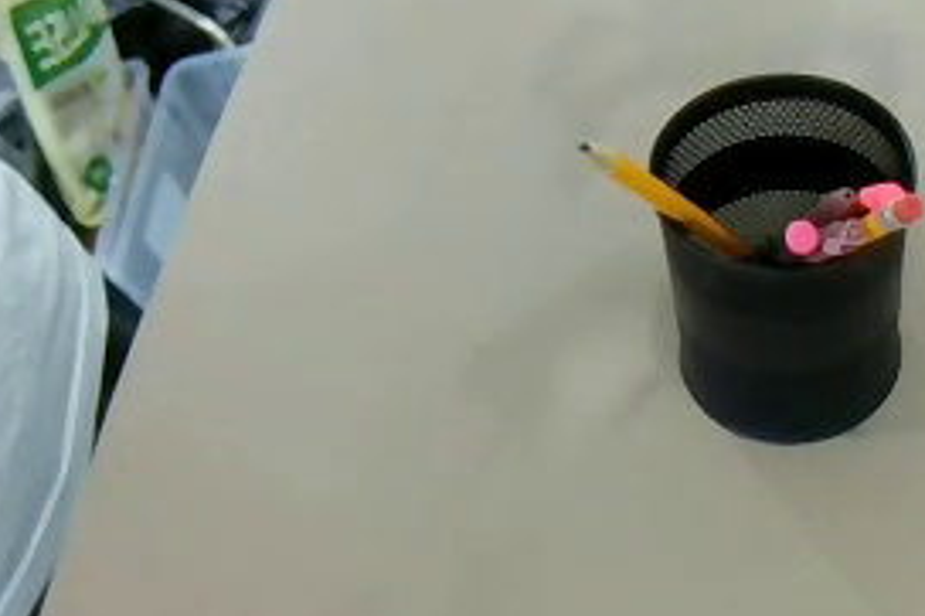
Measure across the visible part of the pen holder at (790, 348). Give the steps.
Physical size ≈ 12.5 cm
Edges: (782, 76), (782, 440)
Apparent size = 440 − 76 = 364 px
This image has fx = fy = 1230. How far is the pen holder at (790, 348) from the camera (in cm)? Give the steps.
Depth = focal length × physical size / apparent size = 1230 × 12.5 / 364 = 42.2 cm
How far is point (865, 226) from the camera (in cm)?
33.0
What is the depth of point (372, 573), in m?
0.436
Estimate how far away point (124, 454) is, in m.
0.482
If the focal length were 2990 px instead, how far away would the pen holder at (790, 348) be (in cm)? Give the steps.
Depth = focal length × physical size / apparent size = 2990 × 12.5 / 364 = 102.7 cm
